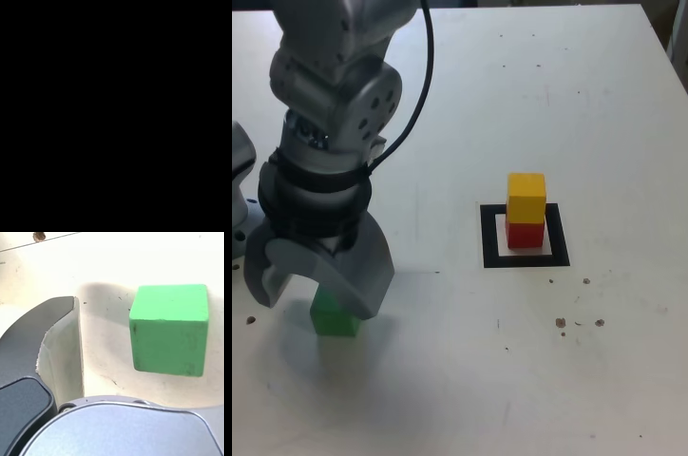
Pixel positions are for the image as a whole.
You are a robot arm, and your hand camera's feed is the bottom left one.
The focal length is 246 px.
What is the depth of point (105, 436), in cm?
5.4
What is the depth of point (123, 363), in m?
0.209
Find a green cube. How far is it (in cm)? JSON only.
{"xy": [169, 331], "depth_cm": 12.8}
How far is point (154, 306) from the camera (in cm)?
13.7
